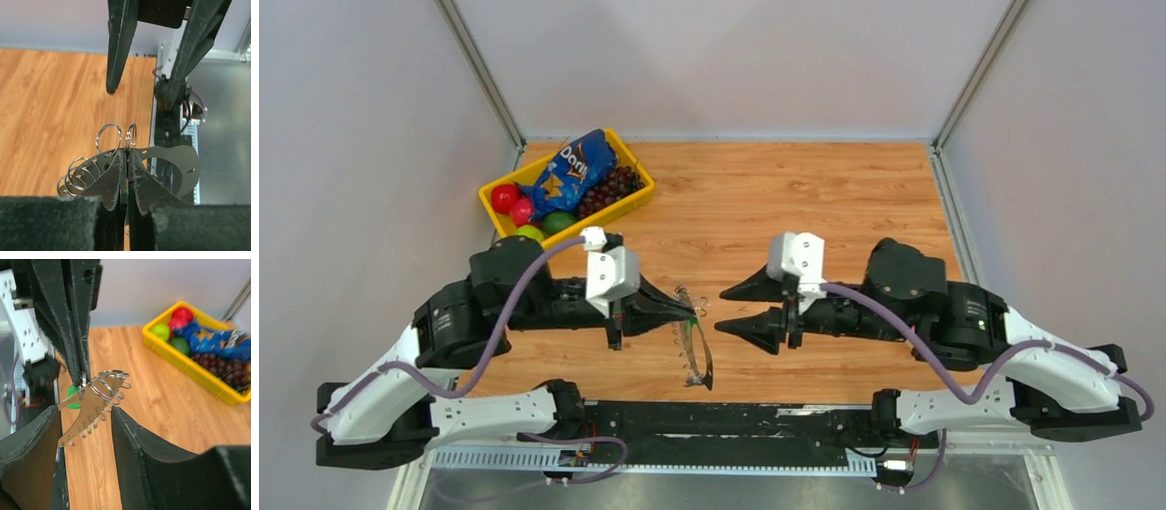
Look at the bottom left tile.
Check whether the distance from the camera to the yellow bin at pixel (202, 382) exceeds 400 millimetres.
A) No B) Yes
B

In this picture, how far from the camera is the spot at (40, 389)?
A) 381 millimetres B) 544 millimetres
B

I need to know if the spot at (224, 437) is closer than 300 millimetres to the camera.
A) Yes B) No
B

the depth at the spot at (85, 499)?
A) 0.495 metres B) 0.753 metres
A

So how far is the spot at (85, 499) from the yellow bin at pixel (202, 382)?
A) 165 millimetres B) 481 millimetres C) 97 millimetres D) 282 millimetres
B

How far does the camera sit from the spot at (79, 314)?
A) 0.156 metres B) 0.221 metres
A

